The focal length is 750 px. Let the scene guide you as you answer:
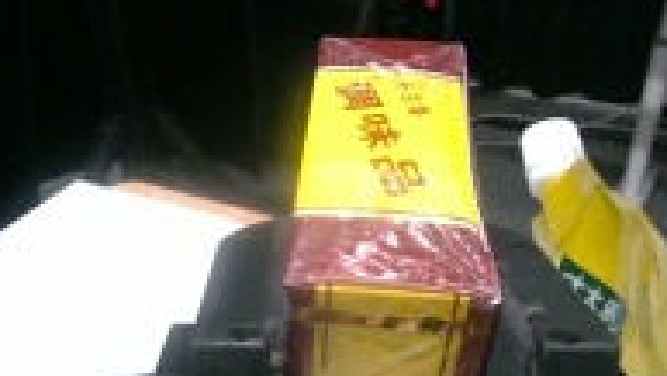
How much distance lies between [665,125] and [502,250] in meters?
2.148

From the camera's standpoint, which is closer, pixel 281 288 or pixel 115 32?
pixel 281 288

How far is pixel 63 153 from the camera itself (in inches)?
59.71

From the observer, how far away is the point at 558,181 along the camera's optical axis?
9.85 inches

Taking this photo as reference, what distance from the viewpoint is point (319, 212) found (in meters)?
0.091

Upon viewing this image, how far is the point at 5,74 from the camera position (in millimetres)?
1341

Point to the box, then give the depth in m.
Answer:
(388, 184), 0.096 m

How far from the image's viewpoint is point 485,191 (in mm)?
1826

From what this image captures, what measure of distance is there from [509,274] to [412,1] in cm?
184.5

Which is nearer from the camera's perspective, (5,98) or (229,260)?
(229,260)

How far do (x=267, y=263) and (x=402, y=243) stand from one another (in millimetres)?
16

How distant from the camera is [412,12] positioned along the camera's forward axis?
73.18 inches

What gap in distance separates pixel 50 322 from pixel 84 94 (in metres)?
1.152

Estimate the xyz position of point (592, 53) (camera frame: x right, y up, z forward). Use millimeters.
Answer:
(686, 354, 2068)

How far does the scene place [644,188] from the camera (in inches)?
68.41

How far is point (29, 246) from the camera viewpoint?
21.89 inches

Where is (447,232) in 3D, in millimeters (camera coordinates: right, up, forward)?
(13, -5, 89)

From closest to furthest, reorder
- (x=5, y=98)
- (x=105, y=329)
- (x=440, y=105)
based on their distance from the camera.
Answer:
(x=440, y=105) → (x=105, y=329) → (x=5, y=98)

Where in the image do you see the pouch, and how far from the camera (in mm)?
(603, 253), 217 mm
